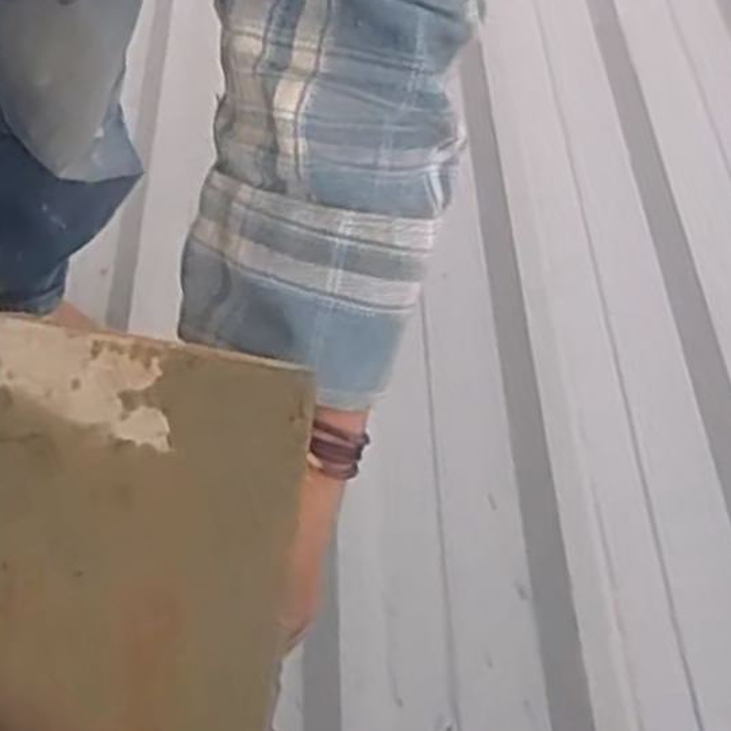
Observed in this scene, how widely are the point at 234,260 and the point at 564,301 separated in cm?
99.0

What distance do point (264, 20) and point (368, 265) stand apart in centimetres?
8.0

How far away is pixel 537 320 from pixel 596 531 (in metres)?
0.24

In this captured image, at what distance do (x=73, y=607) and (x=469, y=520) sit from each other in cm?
79.6

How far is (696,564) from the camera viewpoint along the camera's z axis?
112.3 cm

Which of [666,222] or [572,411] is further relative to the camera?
[666,222]

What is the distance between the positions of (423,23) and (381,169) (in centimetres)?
4.4

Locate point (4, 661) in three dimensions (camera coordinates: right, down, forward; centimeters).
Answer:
(-11.3, 9.2, 32.5)

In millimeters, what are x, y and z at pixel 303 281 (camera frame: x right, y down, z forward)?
(-19, -25, 311)

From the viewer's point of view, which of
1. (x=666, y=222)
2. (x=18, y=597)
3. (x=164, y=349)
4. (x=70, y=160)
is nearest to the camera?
(x=164, y=349)

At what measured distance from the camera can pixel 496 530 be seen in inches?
42.68

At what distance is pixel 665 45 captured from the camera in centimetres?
162.9

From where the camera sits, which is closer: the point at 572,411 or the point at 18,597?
the point at 18,597

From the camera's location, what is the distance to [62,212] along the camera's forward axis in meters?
0.81

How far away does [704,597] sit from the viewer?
110.4 cm

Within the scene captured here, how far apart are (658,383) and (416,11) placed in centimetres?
99.3

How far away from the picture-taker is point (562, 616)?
1.05 meters

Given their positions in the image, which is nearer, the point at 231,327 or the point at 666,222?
the point at 231,327

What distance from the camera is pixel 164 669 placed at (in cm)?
32.0

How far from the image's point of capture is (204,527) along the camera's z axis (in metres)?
0.30

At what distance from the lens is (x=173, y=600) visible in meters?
0.31

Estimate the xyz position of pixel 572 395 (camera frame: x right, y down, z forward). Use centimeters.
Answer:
(21.6, 2.8, 118.1)

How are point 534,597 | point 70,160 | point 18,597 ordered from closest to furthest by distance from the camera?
point 18,597 < point 70,160 < point 534,597
